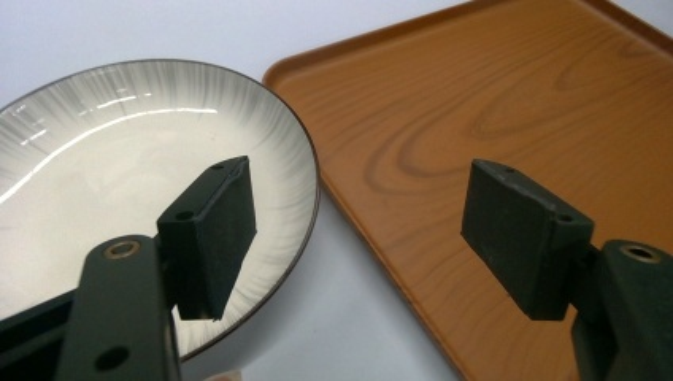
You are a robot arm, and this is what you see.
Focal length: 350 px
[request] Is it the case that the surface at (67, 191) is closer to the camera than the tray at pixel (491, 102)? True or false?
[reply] true
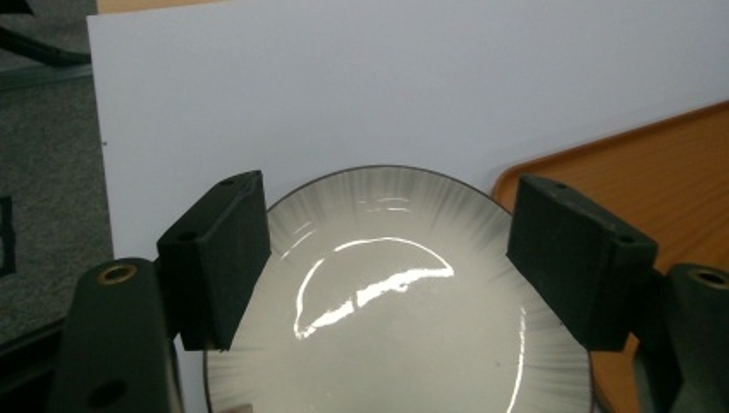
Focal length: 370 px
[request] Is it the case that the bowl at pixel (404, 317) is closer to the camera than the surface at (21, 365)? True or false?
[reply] false
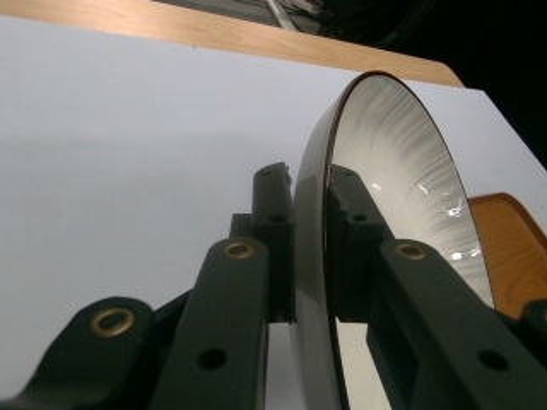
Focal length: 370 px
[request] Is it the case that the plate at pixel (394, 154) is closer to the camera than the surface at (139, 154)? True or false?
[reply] true
